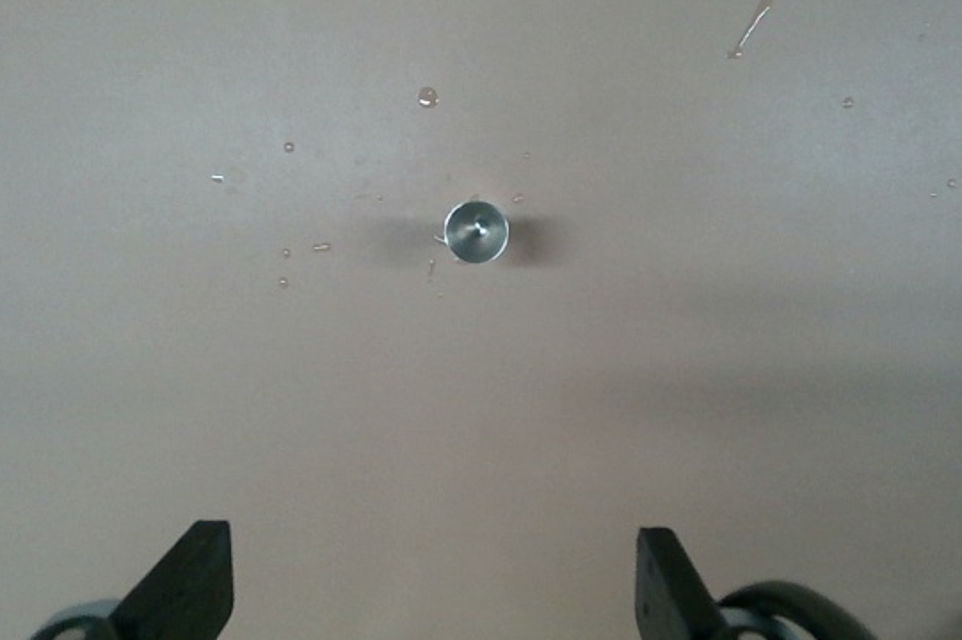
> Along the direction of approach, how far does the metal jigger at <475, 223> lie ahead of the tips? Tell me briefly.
Roughly 38cm ahead of the tips.
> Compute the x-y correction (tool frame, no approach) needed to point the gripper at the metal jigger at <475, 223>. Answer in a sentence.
Move the gripper 1cm right and 9cm up.
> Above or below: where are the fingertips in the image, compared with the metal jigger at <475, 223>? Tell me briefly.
In the image, the fingertips are below the metal jigger at <475, 223>.
